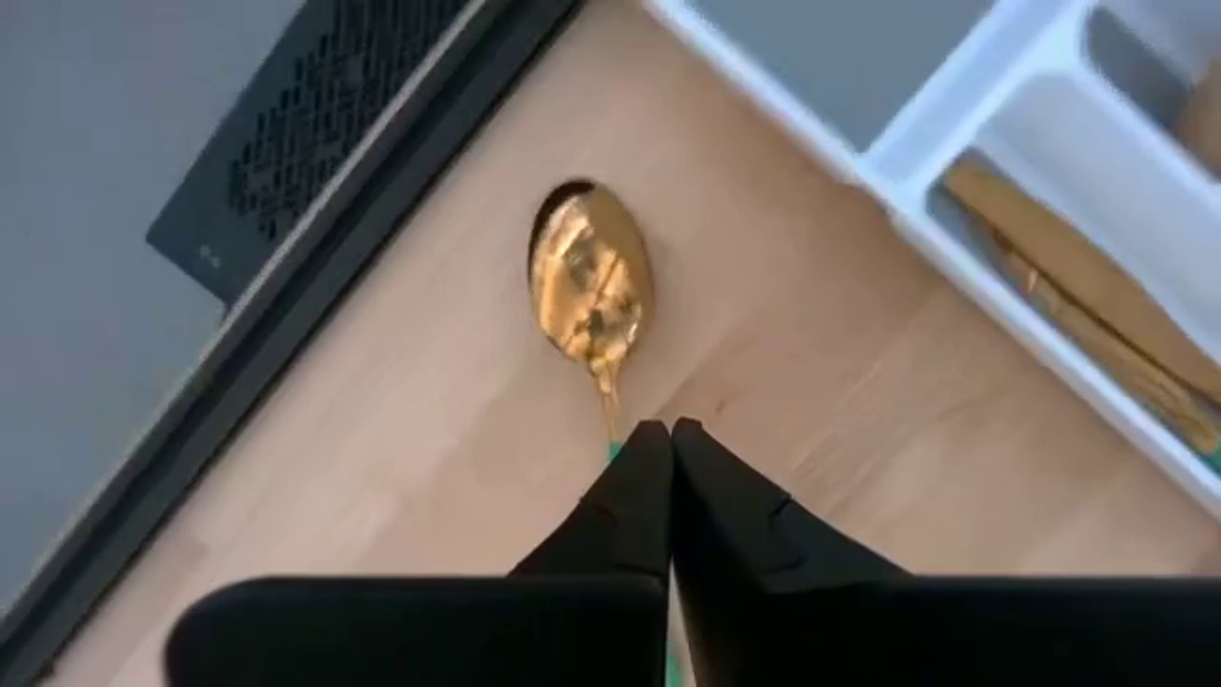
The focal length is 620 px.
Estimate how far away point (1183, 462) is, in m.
0.207
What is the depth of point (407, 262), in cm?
21.3
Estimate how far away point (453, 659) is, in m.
0.036
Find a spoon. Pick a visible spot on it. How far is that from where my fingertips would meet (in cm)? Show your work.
Where the fingertips would meet: at (672, 458), depth ≈ 11.0 cm
Spoon: at (592, 277), depth ≈ 20.9 cm
Forward = object depth - fingertip depth = 20.9 - 11.0 = 9.9 cm
Right of the fingertips ≈ -1.8 cm
Down from the fingertips ≈ -4.4 cm
Total distance = √(forward² + right² + down²) = √(9.9² + (-1.8)² + (-4.4)²) = 11.0 cm
